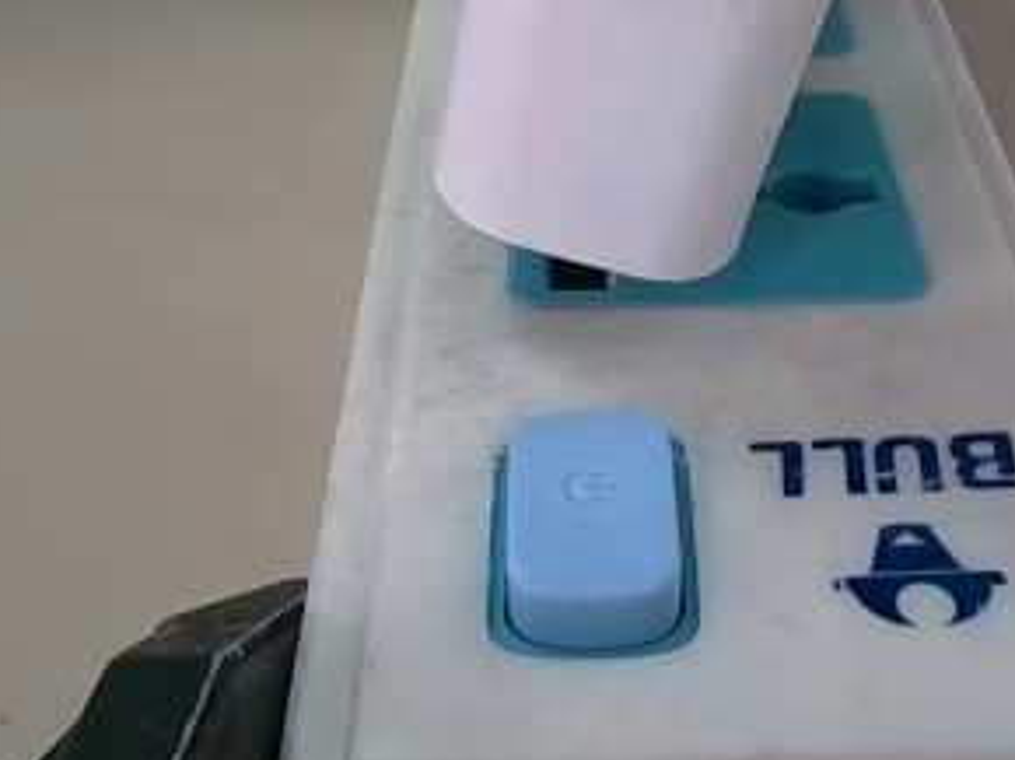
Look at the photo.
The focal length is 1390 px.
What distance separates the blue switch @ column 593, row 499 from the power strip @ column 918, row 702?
2.3 cm
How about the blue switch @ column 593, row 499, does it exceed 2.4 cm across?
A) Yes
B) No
B
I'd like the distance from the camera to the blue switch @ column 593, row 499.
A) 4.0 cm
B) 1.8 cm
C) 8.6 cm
C
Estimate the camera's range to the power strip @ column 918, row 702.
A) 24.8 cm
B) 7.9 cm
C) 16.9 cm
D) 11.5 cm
B
